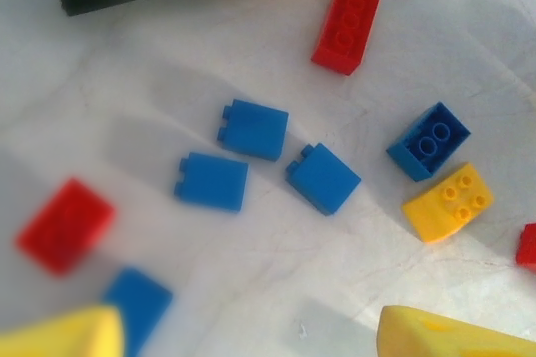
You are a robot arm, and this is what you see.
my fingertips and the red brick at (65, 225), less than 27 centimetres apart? Yep.
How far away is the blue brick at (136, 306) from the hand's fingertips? Approximately 13.4 centimetres.
